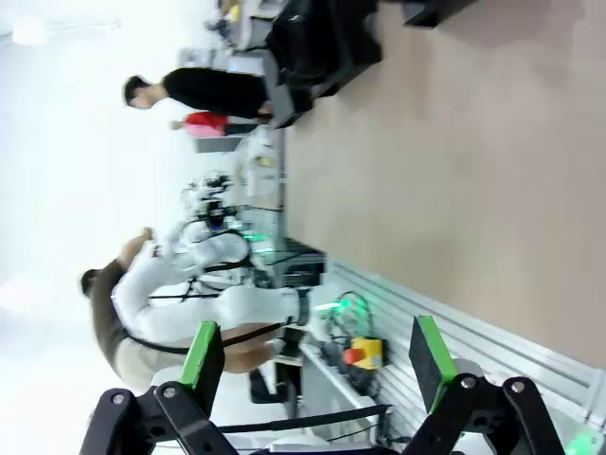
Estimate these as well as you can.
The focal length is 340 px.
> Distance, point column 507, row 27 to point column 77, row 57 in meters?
about 5.95 metres
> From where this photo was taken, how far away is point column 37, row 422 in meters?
about 3.07 metres
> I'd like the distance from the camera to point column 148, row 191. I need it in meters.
about 4.81 metres
